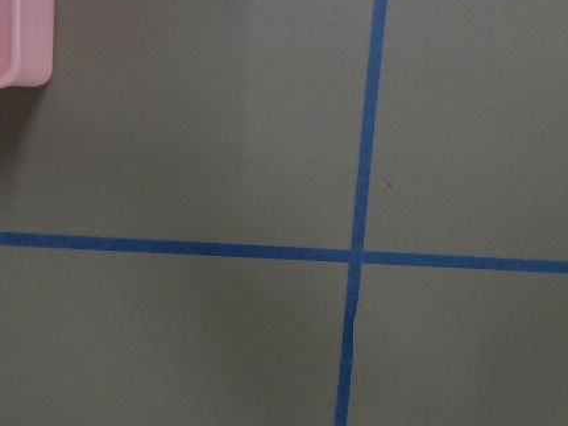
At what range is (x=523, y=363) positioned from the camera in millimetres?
487

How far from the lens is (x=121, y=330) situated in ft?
1.480

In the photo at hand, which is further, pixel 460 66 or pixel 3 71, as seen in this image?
pixel 460 66

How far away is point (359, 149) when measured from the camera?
1.487ft

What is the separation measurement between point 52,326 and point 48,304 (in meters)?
0.016

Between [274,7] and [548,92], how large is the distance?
22.3cm

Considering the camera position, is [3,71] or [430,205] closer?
[3,71]

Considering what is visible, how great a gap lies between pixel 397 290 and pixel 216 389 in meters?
0.154

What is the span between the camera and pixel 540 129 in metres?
0.466

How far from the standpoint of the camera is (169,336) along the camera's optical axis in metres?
0.455

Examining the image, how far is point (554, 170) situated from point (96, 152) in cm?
34.7

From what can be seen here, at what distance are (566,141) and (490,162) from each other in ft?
0.211

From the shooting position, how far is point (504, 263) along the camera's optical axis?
0.476 metres

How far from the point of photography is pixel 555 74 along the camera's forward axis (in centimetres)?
46.2

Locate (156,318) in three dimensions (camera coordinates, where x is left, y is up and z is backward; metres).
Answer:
(0.093, -0.076, -0.453)

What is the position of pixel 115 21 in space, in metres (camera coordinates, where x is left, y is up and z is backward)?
(0.118, 0.134, -0.425)

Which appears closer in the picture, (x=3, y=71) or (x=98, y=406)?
(x=3, y=71)

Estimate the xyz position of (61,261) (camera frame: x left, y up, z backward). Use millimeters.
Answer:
(157, -34, -441)

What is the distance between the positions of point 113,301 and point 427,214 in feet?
0.790

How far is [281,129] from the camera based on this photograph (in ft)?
1.461

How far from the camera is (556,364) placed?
490 mm
